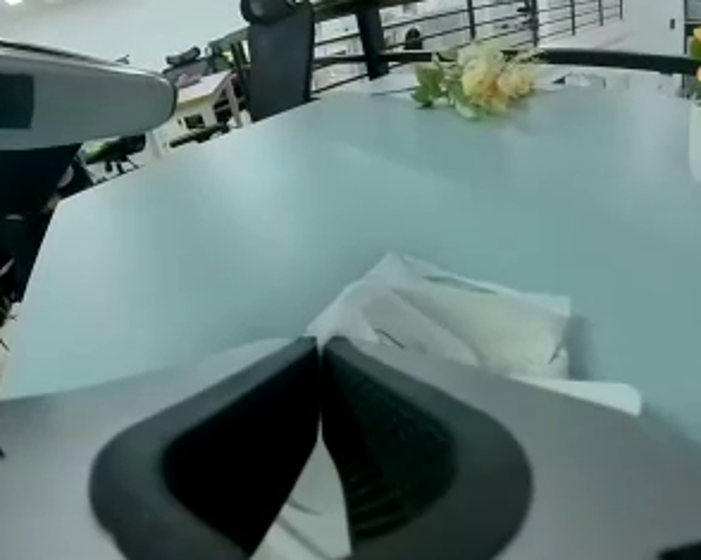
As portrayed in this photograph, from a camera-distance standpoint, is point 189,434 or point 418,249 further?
point 418,249

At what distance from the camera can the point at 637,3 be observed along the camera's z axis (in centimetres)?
365.4

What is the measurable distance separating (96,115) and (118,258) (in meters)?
0.271

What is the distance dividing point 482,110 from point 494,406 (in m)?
0.457

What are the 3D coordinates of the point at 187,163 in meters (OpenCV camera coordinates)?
(-0.278, -0.186, 0.548)

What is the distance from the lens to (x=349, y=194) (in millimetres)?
348

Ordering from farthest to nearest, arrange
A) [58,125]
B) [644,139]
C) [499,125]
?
[499,125]
[644,139]
[58,125]

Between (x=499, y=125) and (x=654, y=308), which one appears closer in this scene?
(x=654, y=308)

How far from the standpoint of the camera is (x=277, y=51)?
1.056m

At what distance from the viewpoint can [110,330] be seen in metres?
0.250

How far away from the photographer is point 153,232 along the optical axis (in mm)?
367

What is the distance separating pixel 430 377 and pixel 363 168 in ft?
1.104

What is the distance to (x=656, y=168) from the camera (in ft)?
0.864

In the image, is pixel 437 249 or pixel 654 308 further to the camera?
pixel 437 249

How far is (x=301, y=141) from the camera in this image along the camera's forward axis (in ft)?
1.677

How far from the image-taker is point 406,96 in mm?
599

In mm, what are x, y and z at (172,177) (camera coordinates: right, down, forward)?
(-276, -147, 503)

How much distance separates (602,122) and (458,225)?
26.7 cm

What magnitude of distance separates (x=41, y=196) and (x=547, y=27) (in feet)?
17.497

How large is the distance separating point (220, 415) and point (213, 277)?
221 millimetres

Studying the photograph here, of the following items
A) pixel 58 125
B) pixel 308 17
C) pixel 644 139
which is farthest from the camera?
pixel 308 17

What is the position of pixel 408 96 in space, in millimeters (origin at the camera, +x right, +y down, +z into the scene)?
(113, -330, 595)

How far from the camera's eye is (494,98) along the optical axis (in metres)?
0.434
